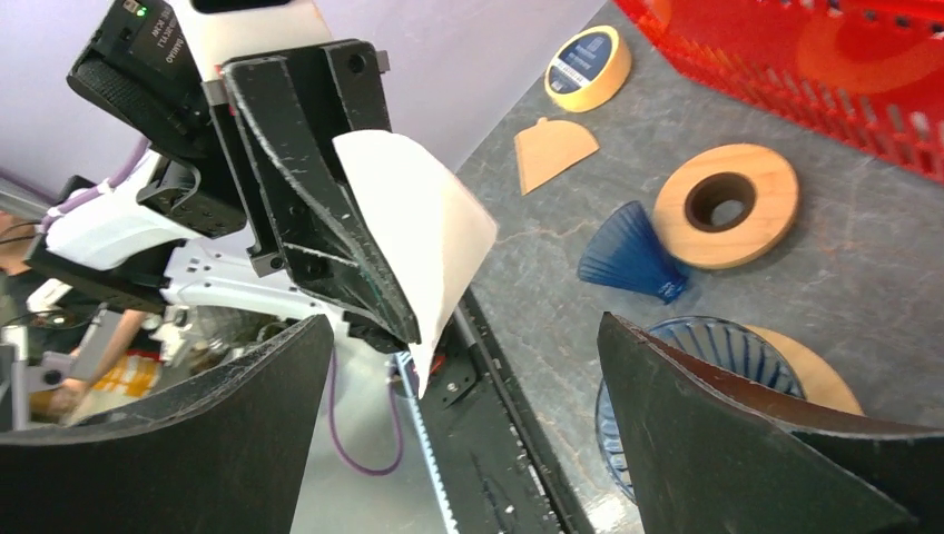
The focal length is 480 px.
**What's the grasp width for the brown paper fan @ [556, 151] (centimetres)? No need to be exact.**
Maybe 10 centimetres.

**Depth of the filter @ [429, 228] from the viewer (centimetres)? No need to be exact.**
The camera is 16 centimetres from the filter @ [429, 228].

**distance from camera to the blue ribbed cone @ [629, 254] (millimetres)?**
Depth: 440 millimetres.

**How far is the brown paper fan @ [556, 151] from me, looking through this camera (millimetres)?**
That's 636 millimetres.

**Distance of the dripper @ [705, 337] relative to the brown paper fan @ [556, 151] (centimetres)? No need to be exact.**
44 centimetres or so.

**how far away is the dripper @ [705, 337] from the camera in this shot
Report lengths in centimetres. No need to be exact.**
Depth: 24 centimetres.

